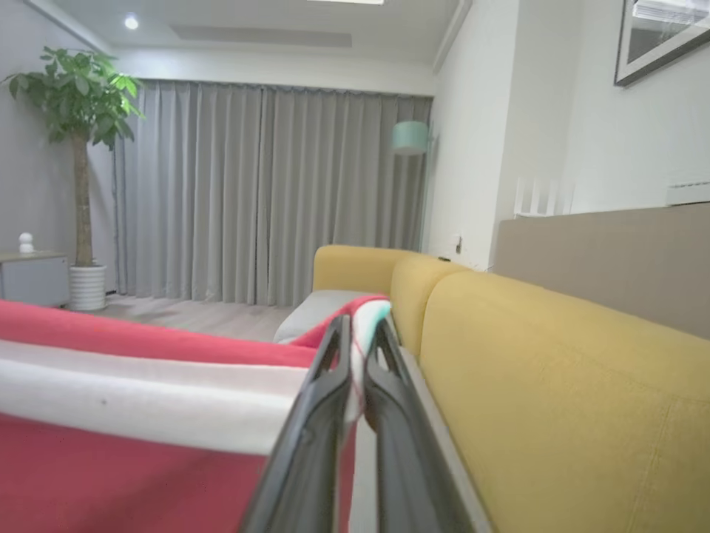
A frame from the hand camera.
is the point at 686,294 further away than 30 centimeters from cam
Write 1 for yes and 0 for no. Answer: 1
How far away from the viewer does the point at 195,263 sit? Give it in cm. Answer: Approximately 362.1 centimeters
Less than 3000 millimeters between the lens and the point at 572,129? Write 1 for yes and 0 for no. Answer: 1
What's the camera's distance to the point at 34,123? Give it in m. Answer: Approximately 2.645 meters
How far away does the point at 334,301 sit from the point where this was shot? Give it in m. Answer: Approximately 2.191 meters
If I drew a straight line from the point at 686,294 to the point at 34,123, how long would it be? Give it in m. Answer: Approximately 3.709 meters
